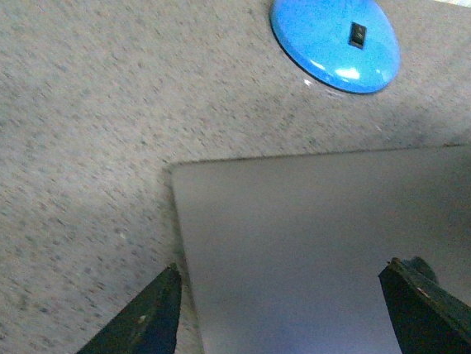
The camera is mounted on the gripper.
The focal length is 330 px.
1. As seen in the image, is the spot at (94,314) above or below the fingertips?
below
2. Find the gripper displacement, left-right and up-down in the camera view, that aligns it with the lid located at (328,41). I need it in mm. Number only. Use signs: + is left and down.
[-59, -49]
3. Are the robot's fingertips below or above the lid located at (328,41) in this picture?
below
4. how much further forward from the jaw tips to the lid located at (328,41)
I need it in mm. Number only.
235
